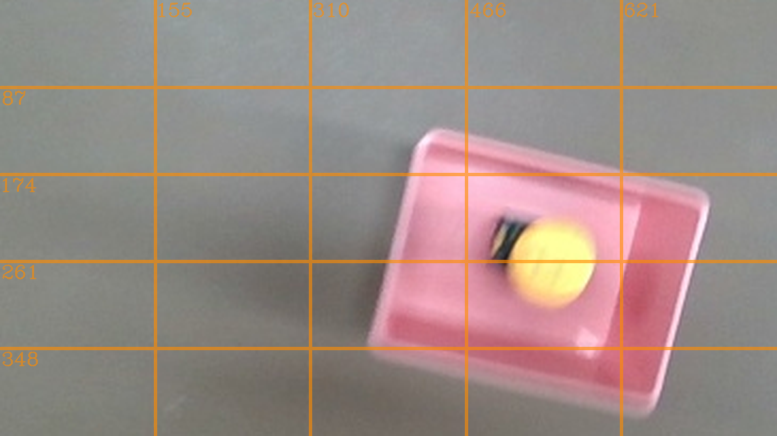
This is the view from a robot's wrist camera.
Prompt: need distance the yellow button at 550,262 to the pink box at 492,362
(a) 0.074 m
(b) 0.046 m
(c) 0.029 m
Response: (a) 0.074 m

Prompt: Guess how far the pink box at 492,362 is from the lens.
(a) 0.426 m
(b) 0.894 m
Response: (a) 0.426 m

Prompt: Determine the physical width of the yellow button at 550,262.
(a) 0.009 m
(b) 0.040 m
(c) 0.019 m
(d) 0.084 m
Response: (b) 0.040 m

